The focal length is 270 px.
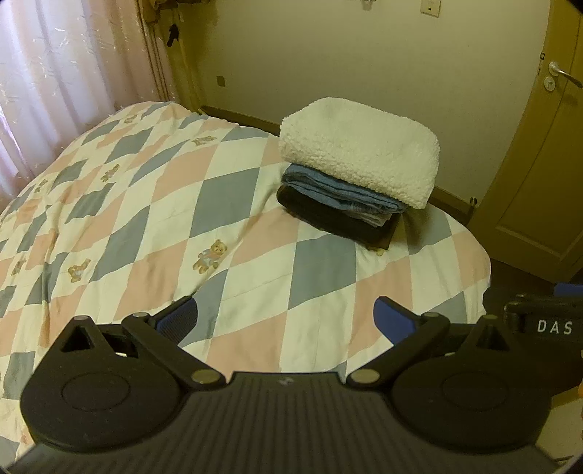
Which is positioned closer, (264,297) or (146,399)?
(146,399)

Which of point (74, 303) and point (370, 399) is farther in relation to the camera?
point (74, 303)

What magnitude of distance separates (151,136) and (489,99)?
1.463 meters

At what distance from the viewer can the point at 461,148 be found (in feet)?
3.840

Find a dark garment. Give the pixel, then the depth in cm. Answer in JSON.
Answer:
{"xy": [335, 222], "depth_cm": 53.8}

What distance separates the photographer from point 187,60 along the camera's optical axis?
5.208ft

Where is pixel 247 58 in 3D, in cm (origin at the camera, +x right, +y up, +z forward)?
(-26.5, 116.3, 153.9)

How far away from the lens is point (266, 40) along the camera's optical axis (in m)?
1.372

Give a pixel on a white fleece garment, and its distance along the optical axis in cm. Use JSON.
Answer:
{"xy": [359, 148], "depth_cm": 43.4}

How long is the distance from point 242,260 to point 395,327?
16.96 inches

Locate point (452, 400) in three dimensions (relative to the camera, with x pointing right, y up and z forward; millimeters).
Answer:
(38, -38, 44)

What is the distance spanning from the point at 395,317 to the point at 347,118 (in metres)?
0.470

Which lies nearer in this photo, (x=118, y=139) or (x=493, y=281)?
(x=118, y=139)

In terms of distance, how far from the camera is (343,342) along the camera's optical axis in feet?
1.382

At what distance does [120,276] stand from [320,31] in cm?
144.5

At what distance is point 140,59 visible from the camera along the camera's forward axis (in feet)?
4.312

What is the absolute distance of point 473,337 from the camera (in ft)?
0.227

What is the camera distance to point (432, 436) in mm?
36

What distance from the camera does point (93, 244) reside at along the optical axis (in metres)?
0.561
